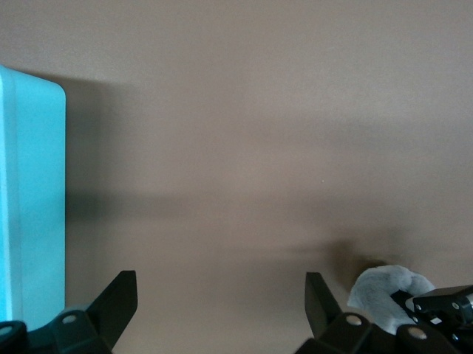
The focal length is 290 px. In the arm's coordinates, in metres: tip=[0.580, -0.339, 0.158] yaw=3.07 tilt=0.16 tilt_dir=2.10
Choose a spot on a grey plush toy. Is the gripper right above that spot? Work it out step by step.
Grey plush toy: pixel (372, 291)
Going straight down, the gripper lands at: (216, 204)
Gap right in the image ≈ 0.173 m
Gap up in the image ≈ -0.102 m
Image right, in the arm's axes = (cos(yaw), sin(yaw)) = (cos(3.07), sin(3.07)) = (-0.997, 0.072)
Image up, in the arm's axes = (-sin(yaw), cos(yaw)) = (-0.072, -0.997)
Move = gap right * image right + gap up * image up = 0.173 * (-0.997, 0.072) + (-0.102) * (-0.072, -0.997) = (-0.165, 0.114) m
New position = tip + move = (0.580, -0.339) + (-0.165, 0.114) = (0.415, -0.225) m
Distance to move = sqrt((-0.165)^2 + 0.114^2) = 0.201 m
Lined up (within 0.02 m)? 0.201 >= 0.02, so no
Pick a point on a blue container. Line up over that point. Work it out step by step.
Blue container: pixel (32, 101)
Going straight down, the gripper lands at: (216, 204)
Gap right in the image ≈ -0.138 m
Gap up in the image ≈ 0.111 m
Image right, in the arm's axes = (cos(yaw), sin(yaw)) = (cos(3.07), sin(3.07)) = (-0.997, 0.072)
Image up, in the arm's axes = (-sin(yaw), cos(yaw)) = (-0.072, -0.997)
Move = gap right * image right + gap up * image up = -0.138 * (-0.997, 0.072) + 0.111 * (-0.072, -0.997) = (0.130, -0.121) m
New position = tip + move = (0.580, -0.339) + (0.130, -0.121) = (0.710, -0.460) m
Distance to move = sqrt(0.130^2 + (-0.121)^2) = 0.178 m
Lined up before the move (within 0.02 m)? 0.178 >= 0.02, so no
